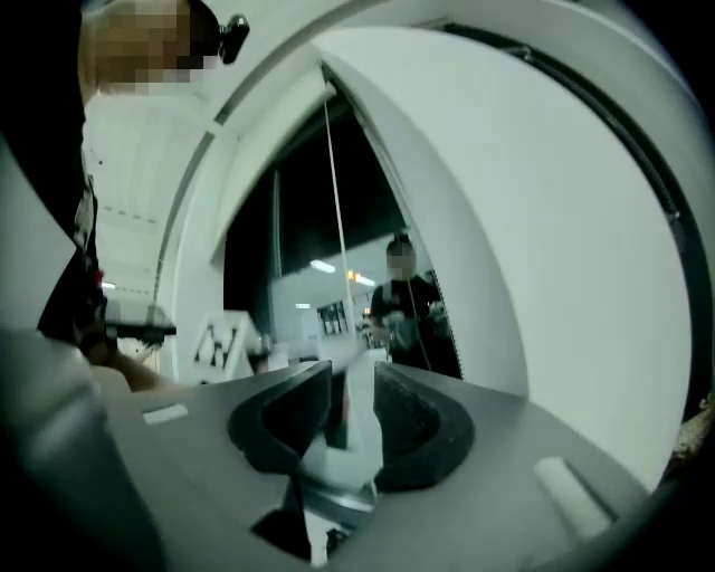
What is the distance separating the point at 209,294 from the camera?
0.547 metres

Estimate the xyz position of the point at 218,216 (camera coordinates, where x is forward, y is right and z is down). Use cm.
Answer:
(65.8, -66.6, -31.7)

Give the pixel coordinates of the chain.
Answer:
[340,222]

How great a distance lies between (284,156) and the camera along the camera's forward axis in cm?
105.9

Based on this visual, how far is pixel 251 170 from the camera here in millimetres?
539

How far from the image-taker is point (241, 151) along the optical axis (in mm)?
701

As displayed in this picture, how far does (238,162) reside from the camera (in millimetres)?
681

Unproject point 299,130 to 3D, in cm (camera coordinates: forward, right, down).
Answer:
(90.6, -38.5, -104.8)

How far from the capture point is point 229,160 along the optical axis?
764 mm

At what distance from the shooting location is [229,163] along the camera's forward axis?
76.2 cm

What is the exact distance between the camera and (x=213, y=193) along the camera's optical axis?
0.652 metres
